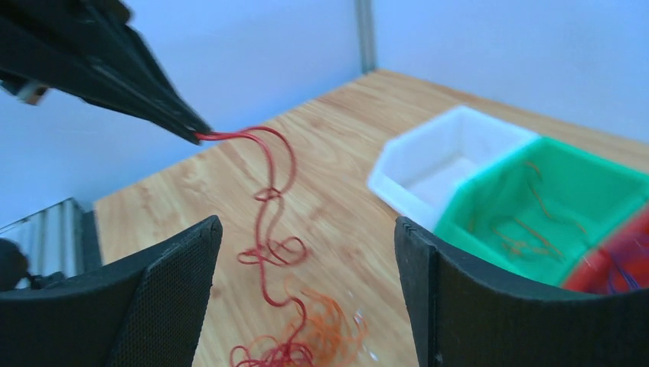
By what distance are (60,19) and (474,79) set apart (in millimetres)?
663

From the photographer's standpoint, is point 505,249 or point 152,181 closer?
point 505,249

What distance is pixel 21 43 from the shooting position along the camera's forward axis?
0.131m

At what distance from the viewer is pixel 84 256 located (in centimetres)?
50.1

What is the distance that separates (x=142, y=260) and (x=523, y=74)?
645 mm

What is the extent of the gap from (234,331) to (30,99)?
276 mm

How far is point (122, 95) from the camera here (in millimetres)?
159

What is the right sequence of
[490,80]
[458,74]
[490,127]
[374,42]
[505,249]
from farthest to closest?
[374,42]
[458,74]
[490,80]
[490,127]
[505,249]

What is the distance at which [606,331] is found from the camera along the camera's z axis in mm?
43

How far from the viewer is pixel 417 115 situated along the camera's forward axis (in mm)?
632

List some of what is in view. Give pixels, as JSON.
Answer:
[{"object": "red cable", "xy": [268, 191]}]

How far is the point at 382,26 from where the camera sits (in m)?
0.775

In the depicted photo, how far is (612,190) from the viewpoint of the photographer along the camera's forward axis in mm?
341

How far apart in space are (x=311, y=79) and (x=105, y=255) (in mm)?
555

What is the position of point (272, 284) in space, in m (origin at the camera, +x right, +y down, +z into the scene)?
(-0.058, 0.123, 0.390)

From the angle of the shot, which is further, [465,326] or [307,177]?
[307,177]

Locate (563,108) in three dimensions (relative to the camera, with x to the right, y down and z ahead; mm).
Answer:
(394, -118, 531)

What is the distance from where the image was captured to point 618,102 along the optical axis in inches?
18.42
